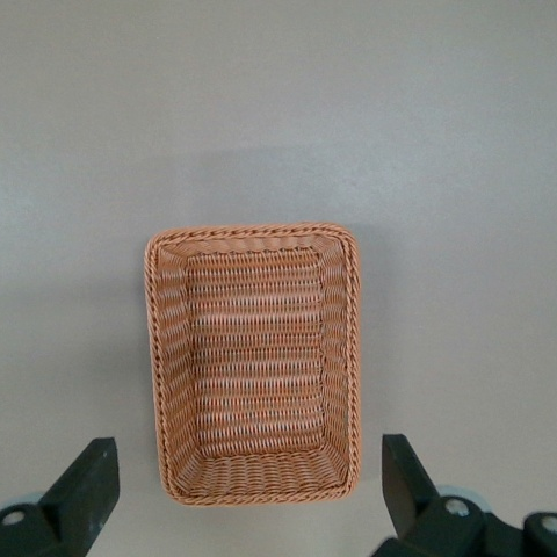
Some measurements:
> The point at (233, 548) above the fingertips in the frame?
No.
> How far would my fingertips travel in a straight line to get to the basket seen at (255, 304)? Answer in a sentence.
Measured at the fingertips, my distance to the basket seen at (255, 304) is 0.408 m.
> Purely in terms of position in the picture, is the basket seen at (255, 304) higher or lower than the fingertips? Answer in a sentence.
The basket seen at (255, 304) is higher in the picture.
